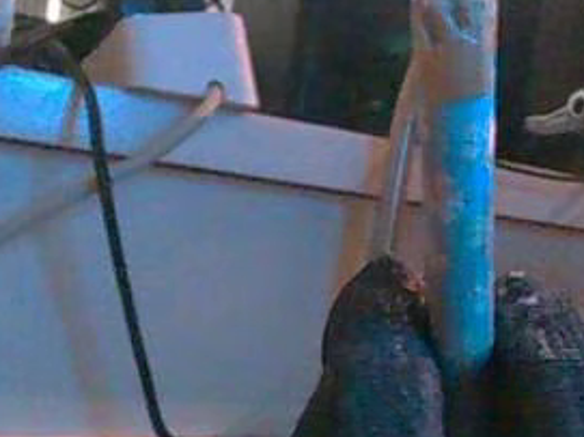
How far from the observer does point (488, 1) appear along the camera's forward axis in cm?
8.4

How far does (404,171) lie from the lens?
499mm

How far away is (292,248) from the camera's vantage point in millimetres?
524

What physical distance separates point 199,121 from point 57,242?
101 mm

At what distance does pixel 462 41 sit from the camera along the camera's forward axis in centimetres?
8.3

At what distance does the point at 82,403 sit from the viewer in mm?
500

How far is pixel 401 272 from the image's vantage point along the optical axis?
0.095 m

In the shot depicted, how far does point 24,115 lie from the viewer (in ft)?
1.475

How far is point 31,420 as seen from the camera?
0.493 metres

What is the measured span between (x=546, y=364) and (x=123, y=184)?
1.379ft

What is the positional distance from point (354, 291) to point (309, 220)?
43.3 cm

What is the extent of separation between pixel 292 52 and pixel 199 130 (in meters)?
0.186

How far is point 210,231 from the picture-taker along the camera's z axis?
0.503 meters

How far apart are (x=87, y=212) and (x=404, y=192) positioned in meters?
0.176

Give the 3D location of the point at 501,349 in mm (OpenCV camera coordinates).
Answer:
(20, 13, 83)

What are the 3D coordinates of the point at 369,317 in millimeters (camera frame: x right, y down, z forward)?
(8, 10, 84)

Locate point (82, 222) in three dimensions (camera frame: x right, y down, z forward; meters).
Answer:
(-0.111, 0.003, 0.478)

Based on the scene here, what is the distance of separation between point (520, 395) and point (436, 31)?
35mm
